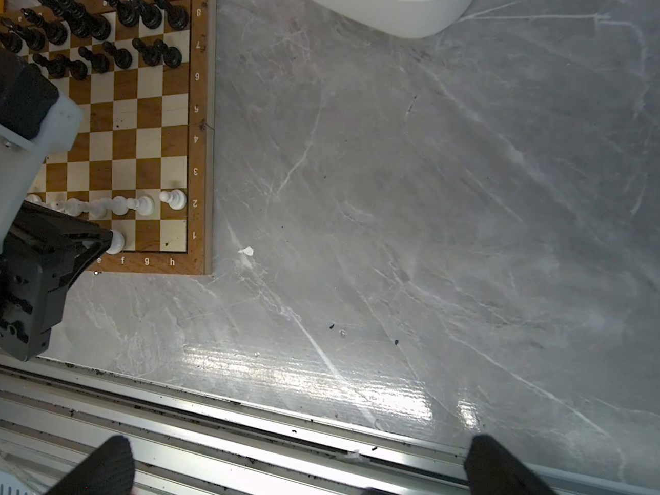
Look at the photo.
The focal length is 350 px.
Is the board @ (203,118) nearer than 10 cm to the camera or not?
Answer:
No.
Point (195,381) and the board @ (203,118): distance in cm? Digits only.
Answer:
21.6
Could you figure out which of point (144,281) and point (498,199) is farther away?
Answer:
point (144,281)
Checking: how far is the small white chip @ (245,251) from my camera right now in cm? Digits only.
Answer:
29.4
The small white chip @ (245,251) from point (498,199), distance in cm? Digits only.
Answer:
20.1
